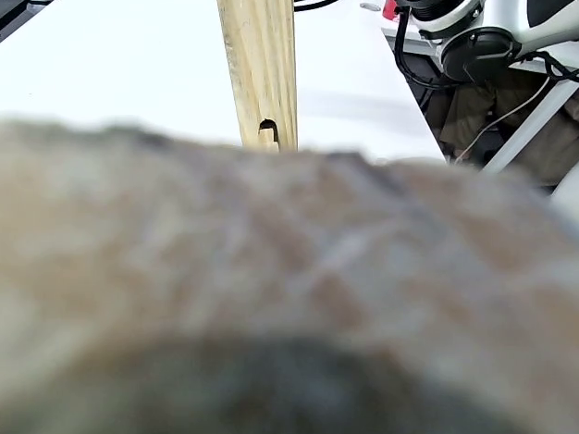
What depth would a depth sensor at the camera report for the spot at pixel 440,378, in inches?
about 3.6 inches
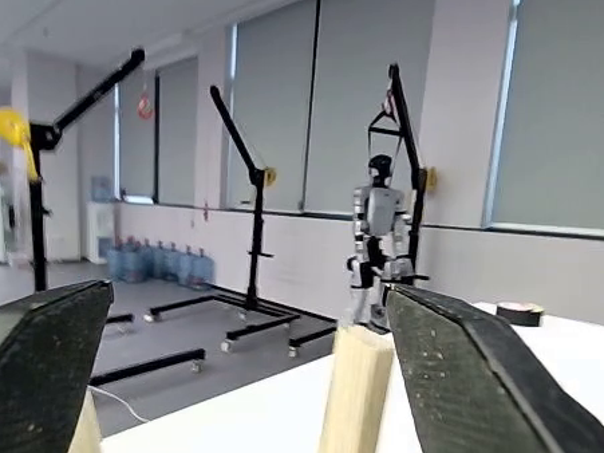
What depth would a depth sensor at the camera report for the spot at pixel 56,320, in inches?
about 2.7 inches
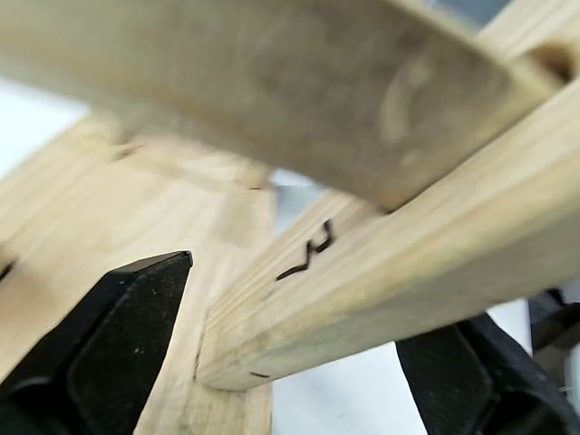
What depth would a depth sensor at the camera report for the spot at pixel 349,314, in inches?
about 2.3 inches
